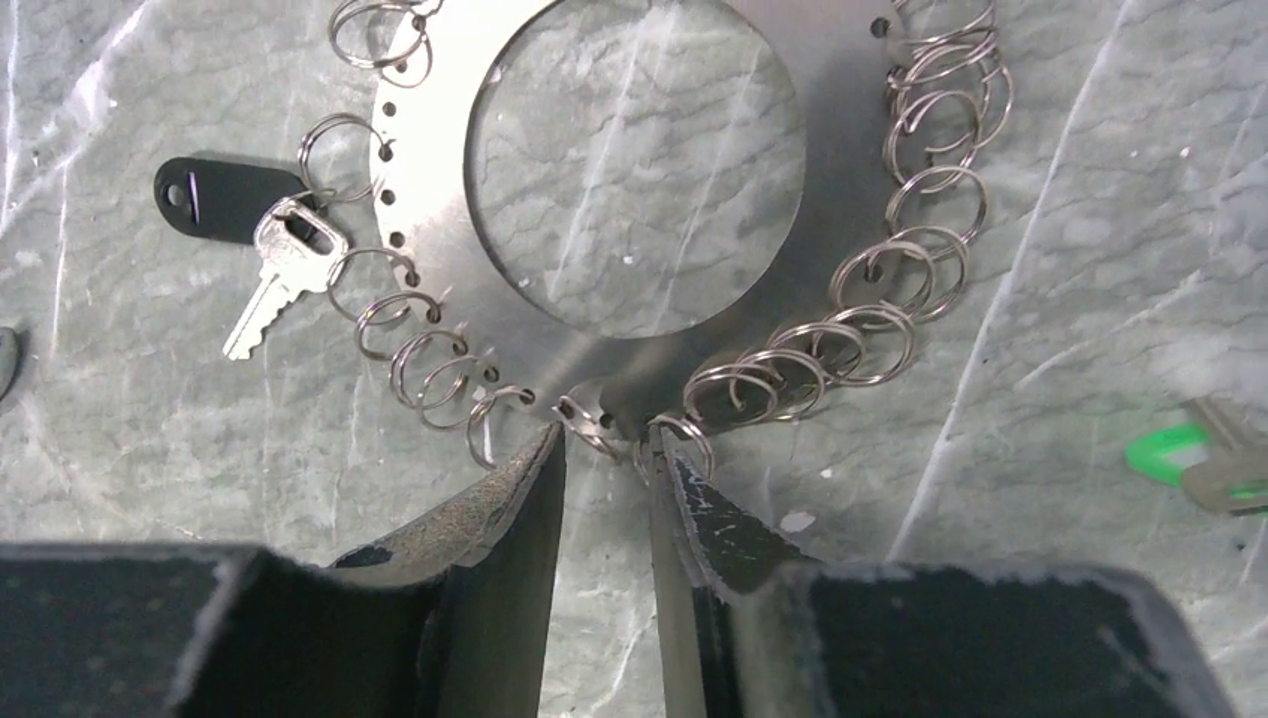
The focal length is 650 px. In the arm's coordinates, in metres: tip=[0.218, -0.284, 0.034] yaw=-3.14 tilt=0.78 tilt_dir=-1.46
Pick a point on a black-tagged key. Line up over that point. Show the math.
Black-tagged key: at (213, 195)
Where the gripper would land: (618, 419)
Offset right in the picture ≈ -0.116 m
Offset up in the picture ≈ 0.060 m
Picture right, in the arm's axes = (cos(yaw), sin(yaw)) = (cos(-3.14), sin(-3.14)) = (-1.000, -0.002)
Picture up, in the arm's axes = (-sin(yaw), cos(yaw)) = (0.002, -1.000)
Move = offset right * picture right + offset up * picture up = -0.116 * (-1.000, -0.002) + 0.060 * (0.002, -1.000) = (0.116, -0.060) m
Target = tip + move = (0.218, -0.284) + (0.116, -0.060) = (0.334, -0.344) m
Length of the move = sqrt(0.116^2 + (-0.060)^2) = 0.131 m
Lined up before moving (within 0.02 m)? 0.131 >= 0.02, so no
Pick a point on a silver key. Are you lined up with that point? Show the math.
Silver key: at (296, 265)
Where the gripper would land: (618, 419)
Offset right in the picture ≈ -0.092 m
Offset up in the picture ≈ 0.040 m
Picture right, in the arm's axes = (cos(yaw), sin(yaw)) = (cos(-3.14), sin(-3.14)) = (-1.000, -0.002)
Picture up, in the arm's axes = (-sin(yaw), cos(yaw)) = (0.002, -1.000)
Move = offset right * picture right + offset up * picture up = -0.092 * (-1.000, -0.002) + 0.040 * (0.002, -1.000) = (0.092, -0.040) m
Target = tip + move = (0.218, -0.284) + (0.092, -0.040) = (0.310, -0.324) m
Length of the move = sqrt(0.092^2 + (-0.040)^2) = 0.100 m
Lined up (within 0.02 m)? 0.100 >= 0.02, so no
